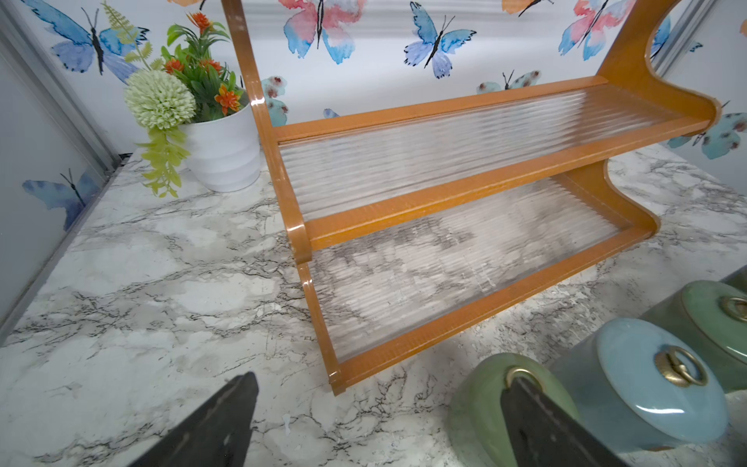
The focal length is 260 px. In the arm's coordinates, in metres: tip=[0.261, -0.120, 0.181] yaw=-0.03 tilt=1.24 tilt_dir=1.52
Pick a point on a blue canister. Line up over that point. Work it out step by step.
Blue canister: pixel (644, 390)
Spot straight below the gripper: (365, 455)
Offset right in the picture ≈ 0.183 m
Offset up in the picture ≈ 0.024 m
Picture right, in the arm's axes = (cos(yaw), sin(yaw)) = (cos(-0.03), sin(-0.03)) = (1.000, -0.030)
Picture up, in the arm's axes = (-sin(yaw), cos(yaw)) = (0.030, 1.000)
Move = offset right × picture right + offset up × picture up = 0.183 × (1.000, -0.030) + 0.024 × (0.030, 1.000) = (0.184, 0.019) m
Target = tip + move = (0.261, -0.120) + (0.184, 0.019) = (0.445, -0.101) m
Distance to move = √(0.184² + 0.019²) = 0.185 m
Already lined up (within 0.02 m)? 0.185 ≥ 0.02, so no
